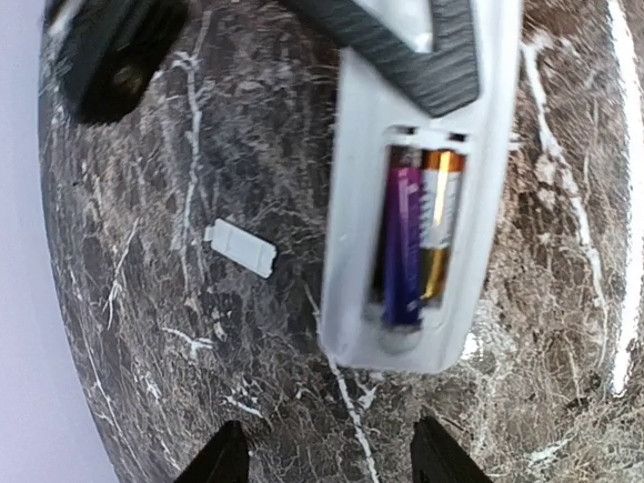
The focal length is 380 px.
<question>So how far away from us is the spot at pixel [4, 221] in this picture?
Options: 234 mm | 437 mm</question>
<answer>437 mm</answer>
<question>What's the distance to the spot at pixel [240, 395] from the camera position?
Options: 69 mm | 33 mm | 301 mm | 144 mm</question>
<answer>301 mm</answer>
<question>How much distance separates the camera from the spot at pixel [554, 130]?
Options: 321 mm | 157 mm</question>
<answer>157 mm</answer>
